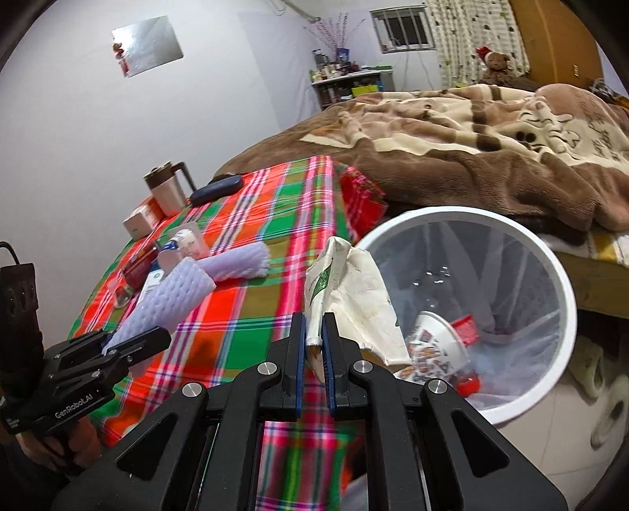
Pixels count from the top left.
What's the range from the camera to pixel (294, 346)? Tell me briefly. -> The image puts pixel (294, 346) at a depth of 3.6 inches.
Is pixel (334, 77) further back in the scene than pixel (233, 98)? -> Yes
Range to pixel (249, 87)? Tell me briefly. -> The camera is separated from pixel (249, 87) by 54.7 inches.
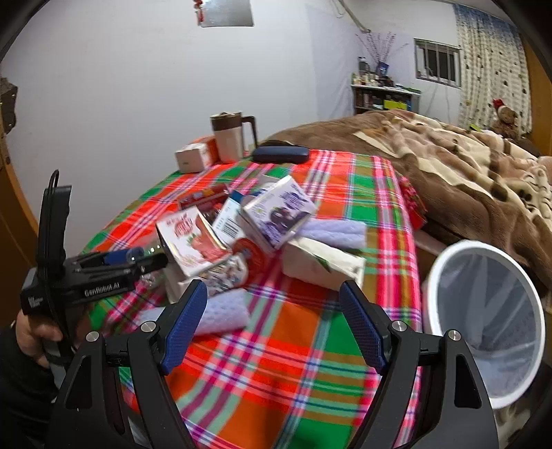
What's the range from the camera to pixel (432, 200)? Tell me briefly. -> The image puts pixel (432, 200) at a depth of 15.7 inches.
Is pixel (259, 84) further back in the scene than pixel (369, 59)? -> No
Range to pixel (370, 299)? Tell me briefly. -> The camera is separated from pixel (370, 299) by 7.7 inches.
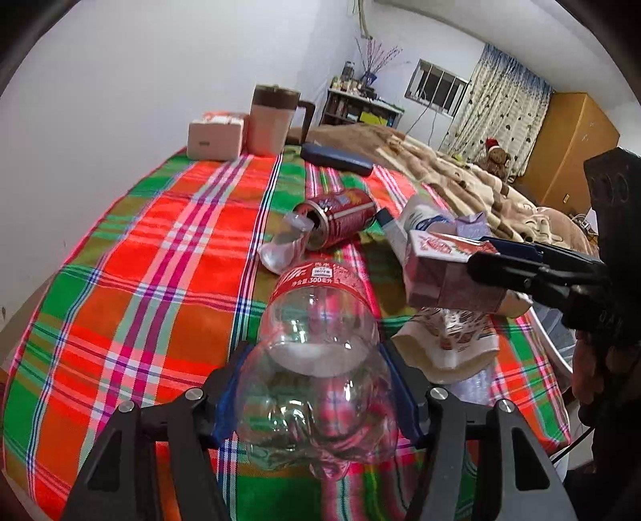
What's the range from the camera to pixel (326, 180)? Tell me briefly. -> The image puts pixel (326, 180) at a depth of 15.0 inches.
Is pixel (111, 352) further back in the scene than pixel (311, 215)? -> No
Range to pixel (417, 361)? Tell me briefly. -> The camera is separated from pixel (417, 361) by 6.1 inches.
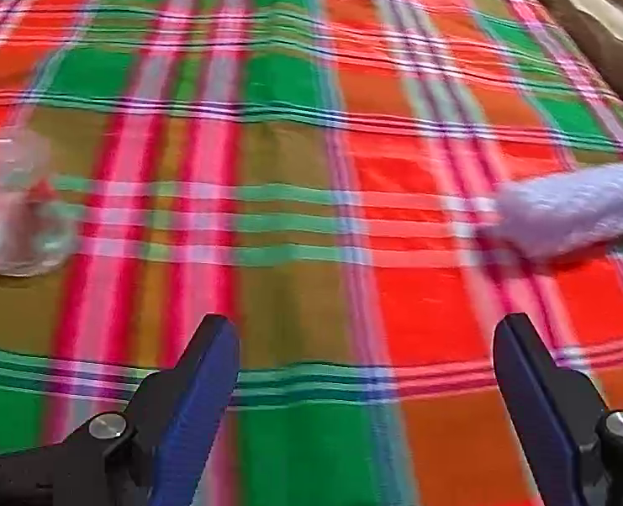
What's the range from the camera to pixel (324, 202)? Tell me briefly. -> The image puts pixel (324, 202) at a depth of 8.7 inches.
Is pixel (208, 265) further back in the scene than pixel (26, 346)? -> Yes
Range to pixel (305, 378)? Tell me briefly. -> The camera is separated from pixel (305, 378) by 6.7 inches.
